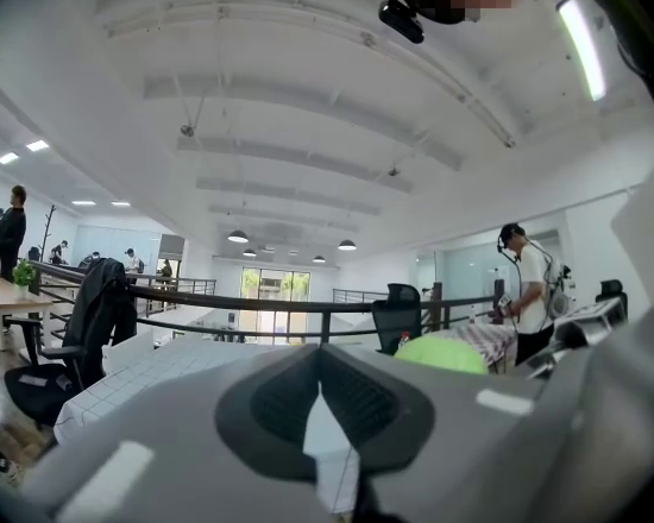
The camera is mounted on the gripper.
The surface at x=438, y=143 — depth, in meters? Return JSON.
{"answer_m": 2.61}
How far is the surface at x=444, y=169 from the surface at x=188, y=202, in meters? Return JSON.
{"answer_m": 6.18}
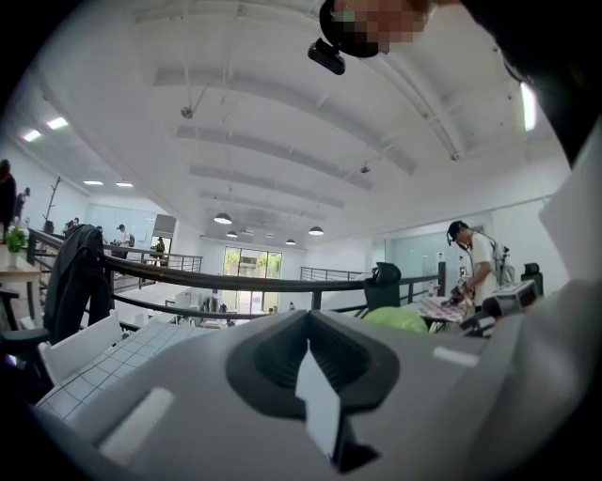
The surface at x=263, y=206 — depth, in meters? Return JSON.
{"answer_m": 5.21}
How far is the surface at x=377, y=183 from the surface at x=235, y=178, in meters? Return JSON.
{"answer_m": 4.27}
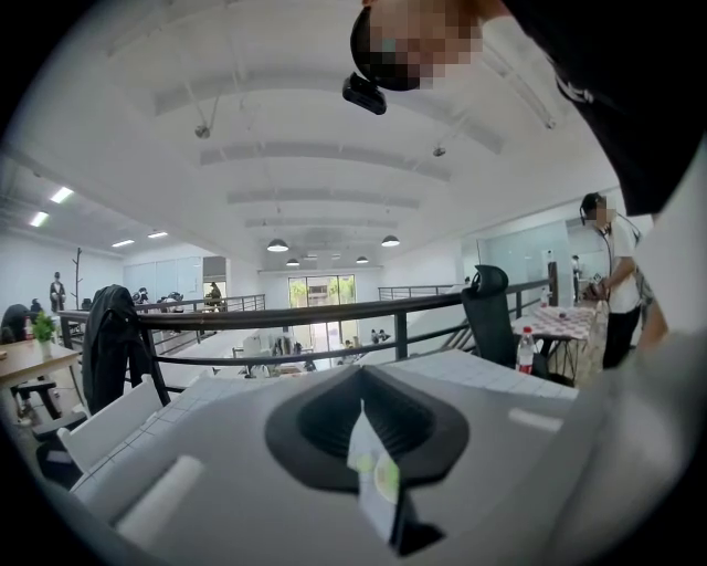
The surface at x=423, y=206 — depth, in meters? Return JSON.
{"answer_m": 4.60}
How far is the surface at x=302, y=174 from the surface at x=491, y=194, in meters? Return JSON.
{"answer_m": 4.08}
